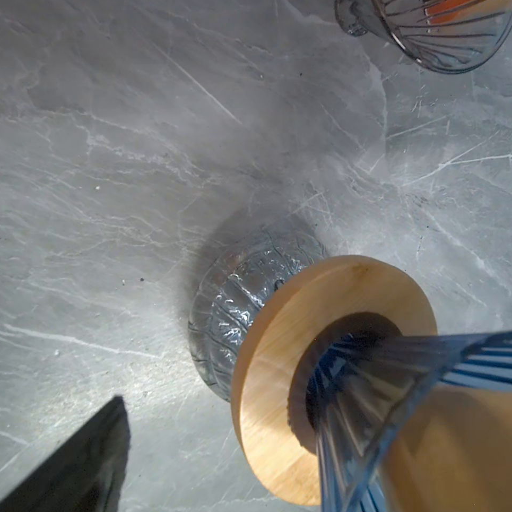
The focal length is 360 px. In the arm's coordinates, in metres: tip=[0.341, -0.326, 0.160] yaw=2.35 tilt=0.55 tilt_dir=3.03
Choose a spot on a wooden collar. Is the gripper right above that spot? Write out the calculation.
Wooden collar: at (277, 345)
Going straight down, the gripper lands at: (233, 345)
Gap right in the picture ≈ 0.015 m
Gap up in the picture ≈ 0.001 m
Picture right, in the arm's axes = (cos(yaw), sin(yaw)) = (cos(2.35), sin(2.35)) = (-0.703, 0.711)
Picture up, in the arm's axes = (-sin(yaw), cos(yaw)) = (-0.711, -0.703)
Move = gap right × picture right + gap up × picture up = 0.015 × (-0.703, 0.711) + 0.001 × (-0.711, -0.703) = (-0.011, 0.010) m
Goal = tip + move = (0.341, -0.326) + (-0.011, 0.010) = (0.330, -0.316) m
Length of the move = √((-0.011)² + 0.010²) = 0.015 m
Lined up (within 0.02 m)? 0.015 < 0.02, so yes
